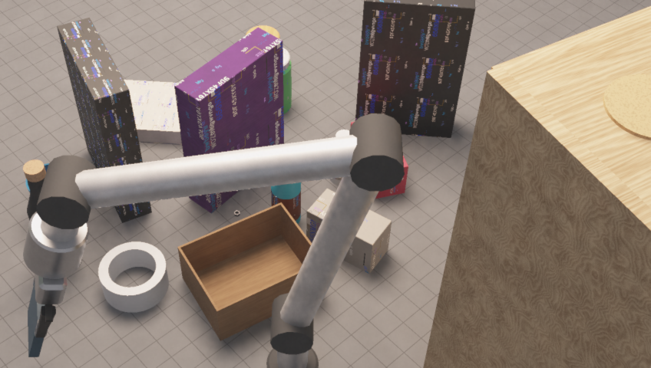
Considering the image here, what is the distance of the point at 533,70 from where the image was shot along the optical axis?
896 millimetres

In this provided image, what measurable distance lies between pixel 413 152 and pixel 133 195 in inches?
30.31

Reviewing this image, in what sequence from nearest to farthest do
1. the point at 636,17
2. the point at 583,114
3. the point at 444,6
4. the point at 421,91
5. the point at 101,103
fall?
the point at 583,114 → the point at 636,17 → the point at 101,103 → the point at 444,6 → the point at 421,91

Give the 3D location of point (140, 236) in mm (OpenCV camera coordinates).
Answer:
(-319, 90, 1516)

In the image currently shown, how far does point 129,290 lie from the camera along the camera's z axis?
1383 mm

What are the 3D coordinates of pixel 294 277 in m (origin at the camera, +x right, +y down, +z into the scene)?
(-0.048, 0.146, 1.373)

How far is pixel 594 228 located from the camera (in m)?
0.827

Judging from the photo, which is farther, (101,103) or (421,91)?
(421,91)

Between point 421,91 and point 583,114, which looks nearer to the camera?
point 583,114

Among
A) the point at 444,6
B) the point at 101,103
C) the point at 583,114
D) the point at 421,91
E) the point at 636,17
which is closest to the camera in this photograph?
the point at 583,114

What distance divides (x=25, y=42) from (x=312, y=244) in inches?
40.73

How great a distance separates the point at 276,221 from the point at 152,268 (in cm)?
22.0

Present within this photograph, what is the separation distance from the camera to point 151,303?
55.57 inches

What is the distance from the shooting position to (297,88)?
1.779m

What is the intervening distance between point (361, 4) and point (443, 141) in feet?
1.474

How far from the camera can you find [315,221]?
1466 mm

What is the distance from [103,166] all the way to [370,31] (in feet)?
1.686

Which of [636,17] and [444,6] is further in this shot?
[444,6]

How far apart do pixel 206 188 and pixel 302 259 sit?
499 mm

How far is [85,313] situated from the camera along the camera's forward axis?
1.408m

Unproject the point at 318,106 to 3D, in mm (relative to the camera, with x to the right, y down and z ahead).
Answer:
(-14, -154, 1746)

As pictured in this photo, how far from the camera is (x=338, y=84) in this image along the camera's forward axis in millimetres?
1790

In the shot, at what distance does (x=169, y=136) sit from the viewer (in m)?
1.651
